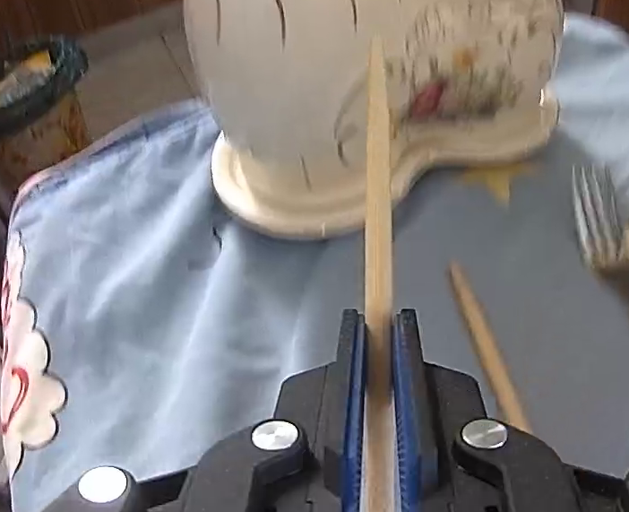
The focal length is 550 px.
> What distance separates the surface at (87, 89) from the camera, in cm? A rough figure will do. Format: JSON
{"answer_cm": 133}
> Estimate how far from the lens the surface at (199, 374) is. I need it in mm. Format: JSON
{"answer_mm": 206}
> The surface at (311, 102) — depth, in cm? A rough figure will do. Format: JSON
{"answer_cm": 19}
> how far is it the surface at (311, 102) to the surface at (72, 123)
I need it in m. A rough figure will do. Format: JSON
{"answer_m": 0.90}
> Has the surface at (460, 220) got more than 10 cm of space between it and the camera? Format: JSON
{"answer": true}
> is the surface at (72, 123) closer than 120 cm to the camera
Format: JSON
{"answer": true}
